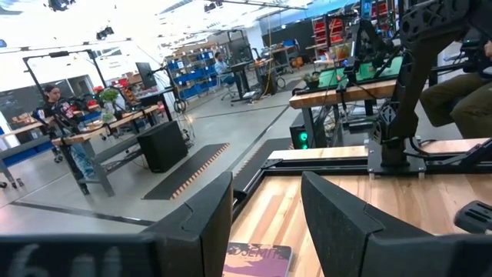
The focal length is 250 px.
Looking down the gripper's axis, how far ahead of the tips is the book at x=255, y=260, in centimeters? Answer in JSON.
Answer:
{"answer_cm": 28}
